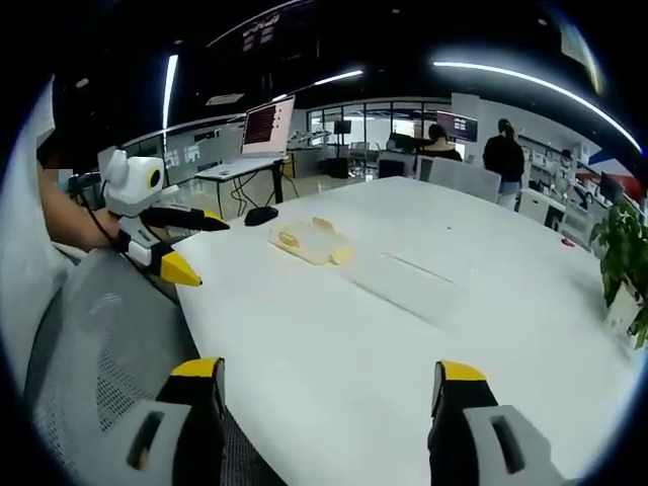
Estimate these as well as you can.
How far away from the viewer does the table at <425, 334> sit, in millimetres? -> Approx. 233 millimetres.
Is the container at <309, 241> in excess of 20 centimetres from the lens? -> Yes.
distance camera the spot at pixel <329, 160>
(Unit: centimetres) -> Approx. 469.0 centimetres.
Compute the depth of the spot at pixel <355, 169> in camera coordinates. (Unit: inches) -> Approx. 191.3 inches.
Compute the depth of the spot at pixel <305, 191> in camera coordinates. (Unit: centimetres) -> Approx. 370.2 centimetres.
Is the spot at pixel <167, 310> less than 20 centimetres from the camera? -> No.
